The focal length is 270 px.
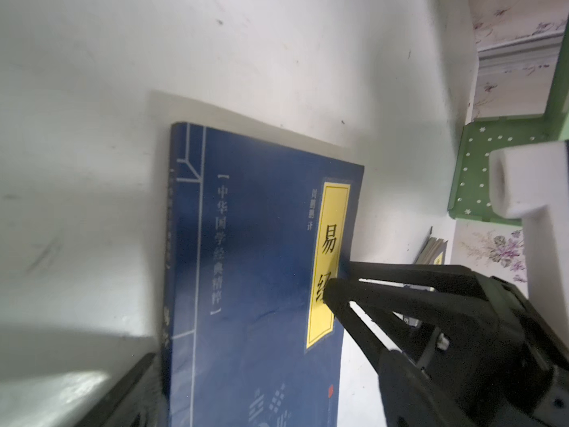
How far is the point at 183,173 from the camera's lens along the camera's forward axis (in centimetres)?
8.7

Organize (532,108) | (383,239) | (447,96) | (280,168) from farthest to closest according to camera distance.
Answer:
(532,108) > (447,96) > (383,239) > (280,168)

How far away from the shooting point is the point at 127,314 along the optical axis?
0.286 ft

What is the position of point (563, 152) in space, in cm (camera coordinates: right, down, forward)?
(12.5, -2.5, 12.6)

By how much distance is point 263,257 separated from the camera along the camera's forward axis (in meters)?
0.12

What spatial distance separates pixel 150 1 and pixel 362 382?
0.31 m

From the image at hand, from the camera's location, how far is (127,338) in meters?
0.09

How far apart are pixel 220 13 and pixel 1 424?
0.421 ft

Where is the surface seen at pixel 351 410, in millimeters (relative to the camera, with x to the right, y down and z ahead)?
(63, 174, 260)

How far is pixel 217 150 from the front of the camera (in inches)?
3.74

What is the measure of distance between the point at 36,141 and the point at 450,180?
58.2cm

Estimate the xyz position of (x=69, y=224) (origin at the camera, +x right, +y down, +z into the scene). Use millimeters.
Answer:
(-58, 3, 71)

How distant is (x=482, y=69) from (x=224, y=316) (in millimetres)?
851

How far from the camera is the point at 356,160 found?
7.64 inches

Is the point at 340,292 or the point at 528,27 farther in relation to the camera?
the point at 528,27

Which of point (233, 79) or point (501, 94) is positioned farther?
point (501, 94)

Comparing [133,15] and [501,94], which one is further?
[501,94]

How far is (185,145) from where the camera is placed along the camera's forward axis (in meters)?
0.09

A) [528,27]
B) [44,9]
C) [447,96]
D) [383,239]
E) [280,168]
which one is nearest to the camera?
[44,9]

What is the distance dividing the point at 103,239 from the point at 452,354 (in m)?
0.16

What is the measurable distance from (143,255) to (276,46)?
0.10 m

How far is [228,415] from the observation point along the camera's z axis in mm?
120

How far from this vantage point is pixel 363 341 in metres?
0.17
